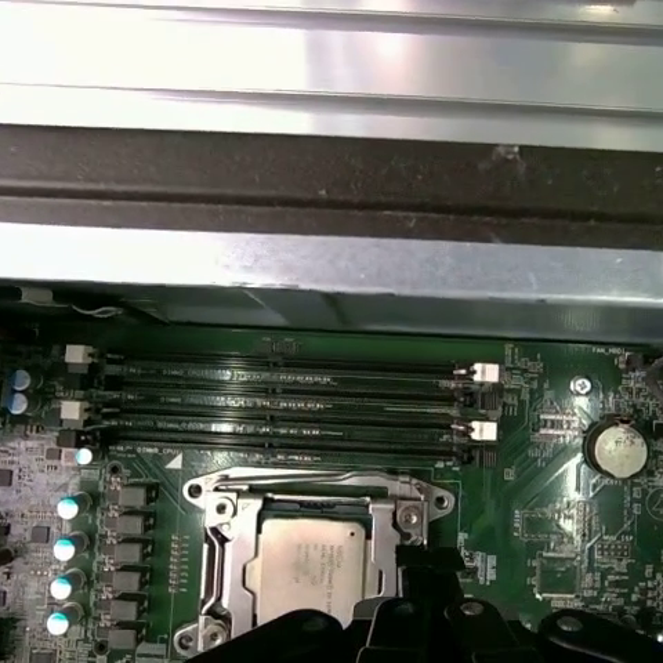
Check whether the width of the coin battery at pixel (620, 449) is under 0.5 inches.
No
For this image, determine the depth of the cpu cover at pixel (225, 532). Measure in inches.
8.0 inches
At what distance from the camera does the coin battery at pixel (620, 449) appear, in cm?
20.4 centimeters
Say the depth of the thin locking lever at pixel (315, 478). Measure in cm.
20.6 centimeters
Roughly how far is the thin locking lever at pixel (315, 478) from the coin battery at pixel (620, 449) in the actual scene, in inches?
4.5 inches
